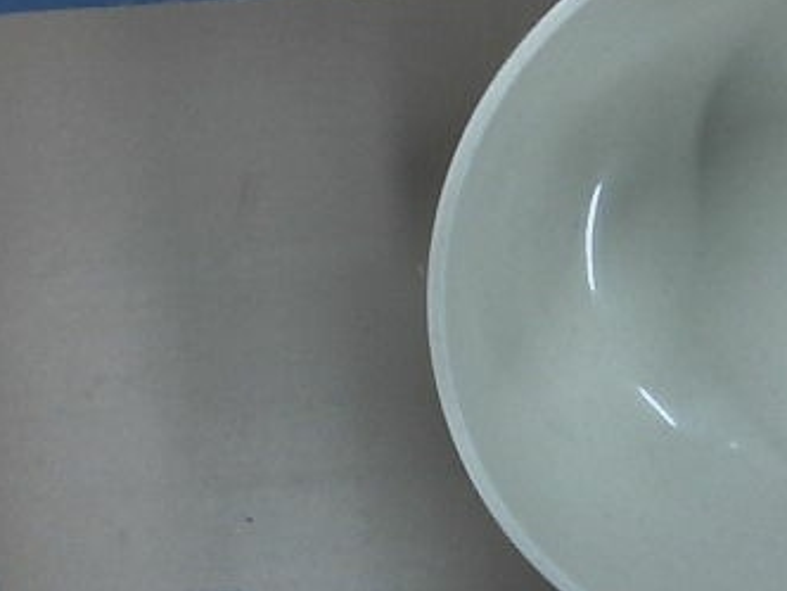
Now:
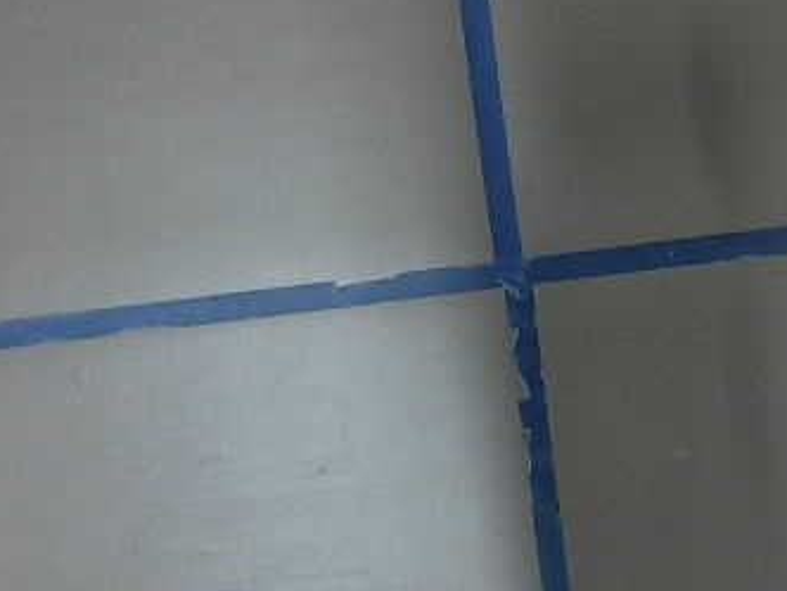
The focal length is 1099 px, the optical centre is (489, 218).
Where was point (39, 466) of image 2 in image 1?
out of view
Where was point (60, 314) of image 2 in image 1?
out of view
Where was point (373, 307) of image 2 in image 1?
out of view
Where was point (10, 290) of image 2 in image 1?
out of view
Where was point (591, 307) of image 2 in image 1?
out of view
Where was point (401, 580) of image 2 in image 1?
out of view
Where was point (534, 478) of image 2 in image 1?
out of view
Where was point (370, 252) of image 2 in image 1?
out of view
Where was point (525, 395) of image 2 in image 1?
out of view
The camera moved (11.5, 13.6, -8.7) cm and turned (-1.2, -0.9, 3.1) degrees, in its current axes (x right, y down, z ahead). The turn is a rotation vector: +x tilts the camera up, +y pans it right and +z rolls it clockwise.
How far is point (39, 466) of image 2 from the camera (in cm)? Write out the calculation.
In image 1: out of view, so can't triangulate
Depth by eye ≈ 39.7 cm
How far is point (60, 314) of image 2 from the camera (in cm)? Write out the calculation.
In image 1: out of view, so can't triangulate
Depth by eye ≈ 38.8 cm
